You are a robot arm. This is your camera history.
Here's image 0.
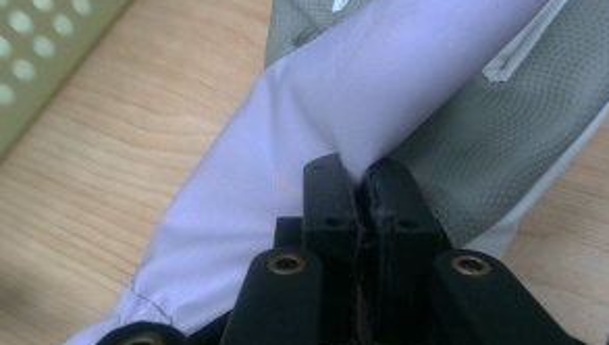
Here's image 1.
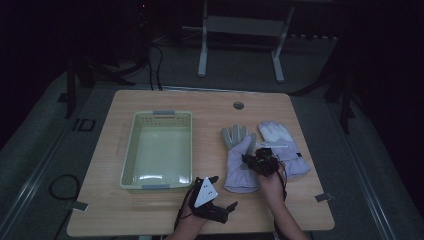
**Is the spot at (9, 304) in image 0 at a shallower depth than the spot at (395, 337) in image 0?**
No

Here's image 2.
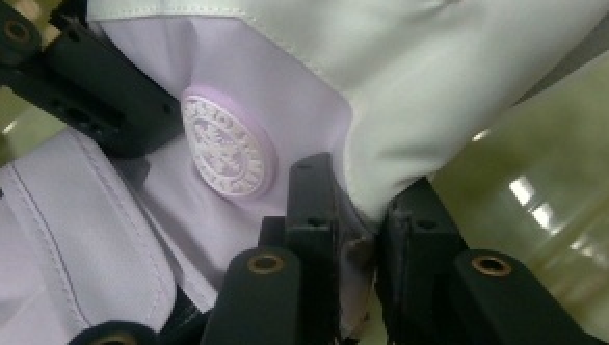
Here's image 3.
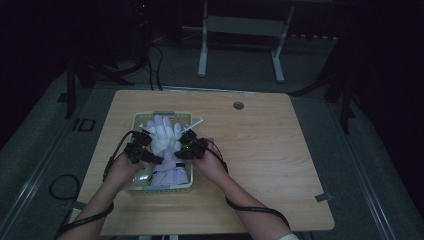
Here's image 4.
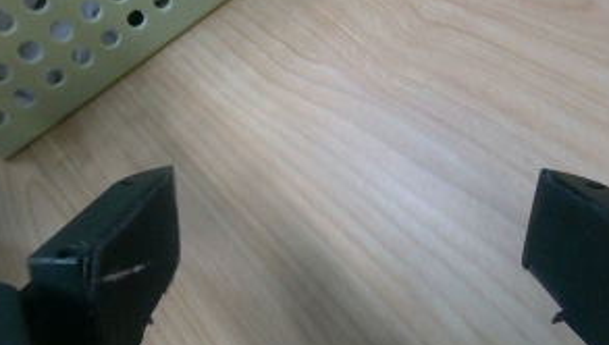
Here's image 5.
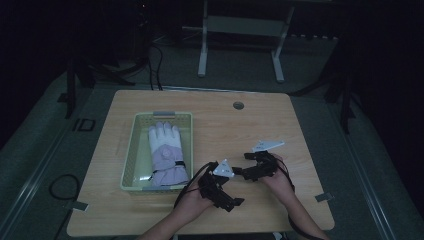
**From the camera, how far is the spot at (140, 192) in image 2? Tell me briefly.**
It's roughly 10.9 cm from the lens.

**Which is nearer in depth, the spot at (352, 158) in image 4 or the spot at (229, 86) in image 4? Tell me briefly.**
Looks like the spot at (352, 158) in image 4.

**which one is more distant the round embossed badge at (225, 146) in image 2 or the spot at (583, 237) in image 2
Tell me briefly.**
Farther: the spot at (583, 237) in image 2

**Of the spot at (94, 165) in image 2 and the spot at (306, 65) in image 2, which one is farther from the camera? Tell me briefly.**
The spot at (94, 165) in image 2, by depth.

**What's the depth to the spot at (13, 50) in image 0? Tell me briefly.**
I'd estimate 20.3 cm.

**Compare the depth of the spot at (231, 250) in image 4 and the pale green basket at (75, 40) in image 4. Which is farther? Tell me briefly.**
My answer is the pale green basket at (75, 40) in image 4.

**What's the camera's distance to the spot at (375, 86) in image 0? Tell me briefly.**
8.1 cm or so.

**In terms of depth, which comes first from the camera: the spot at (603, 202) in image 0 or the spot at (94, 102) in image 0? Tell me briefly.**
The spot at (603, 202) in image 0 is closest.

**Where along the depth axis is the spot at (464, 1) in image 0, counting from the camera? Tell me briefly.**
Close to 7.4 cm.

